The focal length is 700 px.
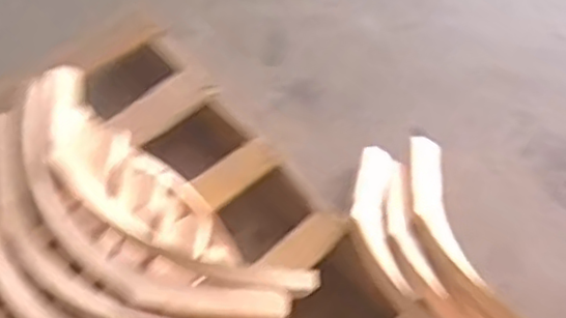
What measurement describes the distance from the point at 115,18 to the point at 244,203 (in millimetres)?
956

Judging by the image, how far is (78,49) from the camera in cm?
208.9

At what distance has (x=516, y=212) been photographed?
56.06 inches

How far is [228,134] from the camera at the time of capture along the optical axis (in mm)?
1497

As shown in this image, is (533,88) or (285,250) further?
(533,88)

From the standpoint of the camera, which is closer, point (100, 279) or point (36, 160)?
point (100, 279)

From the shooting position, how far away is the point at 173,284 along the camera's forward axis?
1114 millimetres

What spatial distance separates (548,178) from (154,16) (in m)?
1.18

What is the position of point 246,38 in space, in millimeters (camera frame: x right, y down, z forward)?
(-98, -319, 1839)

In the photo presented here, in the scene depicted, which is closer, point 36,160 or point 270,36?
point 36,160

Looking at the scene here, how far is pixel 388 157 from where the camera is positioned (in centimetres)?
144.9

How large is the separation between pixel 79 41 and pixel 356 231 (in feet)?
4.07

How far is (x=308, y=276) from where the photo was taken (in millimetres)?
1109

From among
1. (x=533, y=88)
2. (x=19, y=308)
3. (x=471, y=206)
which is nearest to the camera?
(x=19, y=308)

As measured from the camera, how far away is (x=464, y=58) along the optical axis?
5.615ft

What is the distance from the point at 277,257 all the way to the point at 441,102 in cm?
62.5

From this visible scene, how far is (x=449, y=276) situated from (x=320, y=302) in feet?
0.75

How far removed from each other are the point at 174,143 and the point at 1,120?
35.2 centimetres

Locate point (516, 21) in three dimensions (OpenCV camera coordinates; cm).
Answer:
(59.3, -35.0, 177.4)

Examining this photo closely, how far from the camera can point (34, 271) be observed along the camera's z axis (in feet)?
3.66

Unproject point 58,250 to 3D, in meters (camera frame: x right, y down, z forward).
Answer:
(-0.368, 0.149, 1.134)

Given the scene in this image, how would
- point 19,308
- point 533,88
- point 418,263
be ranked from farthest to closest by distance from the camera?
point 533,88
point 418,263
point 19,308

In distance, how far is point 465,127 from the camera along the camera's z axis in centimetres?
163.3
